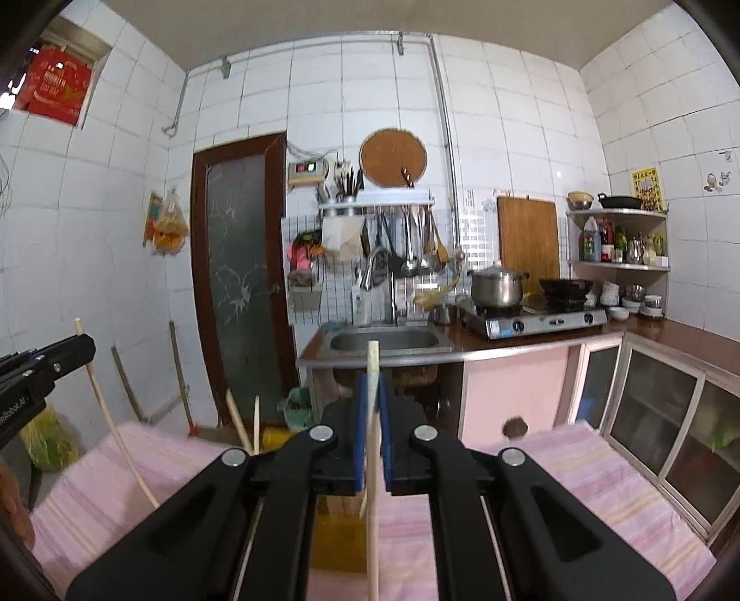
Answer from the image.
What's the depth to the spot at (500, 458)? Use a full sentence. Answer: By my estimate, the spot at (500, 458) is 0.07 m from the camera.
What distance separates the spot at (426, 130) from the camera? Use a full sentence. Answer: The distance from the camera to the spot at (426, 130) comes out to 1.40 m.
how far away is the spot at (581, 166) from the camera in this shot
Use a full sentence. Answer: The camera sees the spot at (581, 166) at a depth of 1.41 m.
